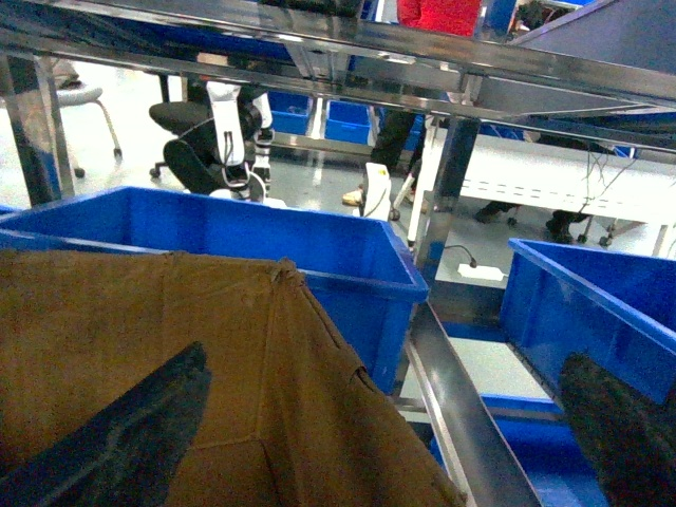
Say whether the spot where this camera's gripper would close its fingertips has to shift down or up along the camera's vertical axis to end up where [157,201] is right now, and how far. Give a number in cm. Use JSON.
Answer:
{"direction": "up", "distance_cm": 12.7}

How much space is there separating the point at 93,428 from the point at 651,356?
0.507 m

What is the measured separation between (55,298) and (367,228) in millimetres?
505

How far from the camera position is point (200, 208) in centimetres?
72.8

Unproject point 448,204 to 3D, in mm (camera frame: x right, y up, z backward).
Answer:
(174, 97, -717)

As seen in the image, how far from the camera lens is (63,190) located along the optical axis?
0.756m

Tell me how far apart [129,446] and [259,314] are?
297 mm

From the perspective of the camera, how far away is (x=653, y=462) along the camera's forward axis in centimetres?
7.0

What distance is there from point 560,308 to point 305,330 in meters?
0.467

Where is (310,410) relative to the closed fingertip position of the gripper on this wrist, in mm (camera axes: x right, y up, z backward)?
(-32, -75, -177)

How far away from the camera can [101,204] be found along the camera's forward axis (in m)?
0.648

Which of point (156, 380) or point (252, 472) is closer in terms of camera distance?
point (156, 380)

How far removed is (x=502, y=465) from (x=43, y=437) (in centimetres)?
40.8

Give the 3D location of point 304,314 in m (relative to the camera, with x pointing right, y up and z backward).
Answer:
(-0.028, -0.036, -0.292)

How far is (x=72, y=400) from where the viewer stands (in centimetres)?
34.1

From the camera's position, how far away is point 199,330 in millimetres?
354

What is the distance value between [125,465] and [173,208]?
0.720 meters

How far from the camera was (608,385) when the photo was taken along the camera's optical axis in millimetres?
83

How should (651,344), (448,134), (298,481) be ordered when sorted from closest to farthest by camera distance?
(298,481) → (651,344) → (448,134)

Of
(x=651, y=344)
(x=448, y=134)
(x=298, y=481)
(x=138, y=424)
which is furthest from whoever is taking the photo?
(x=448, y=134)

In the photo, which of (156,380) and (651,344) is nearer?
(156,380)

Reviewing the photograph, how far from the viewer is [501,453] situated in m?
0.417

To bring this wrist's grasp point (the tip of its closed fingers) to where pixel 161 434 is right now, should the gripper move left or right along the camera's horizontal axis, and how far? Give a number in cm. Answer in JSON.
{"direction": "left", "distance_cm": 4.1}

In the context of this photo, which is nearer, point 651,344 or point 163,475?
point 163,475

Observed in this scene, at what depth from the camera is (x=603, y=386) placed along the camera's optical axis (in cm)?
8.3

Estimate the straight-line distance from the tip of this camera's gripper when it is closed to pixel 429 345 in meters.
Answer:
0.610

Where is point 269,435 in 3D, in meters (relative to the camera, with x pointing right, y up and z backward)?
(-0.066, -0.153, -0.371)
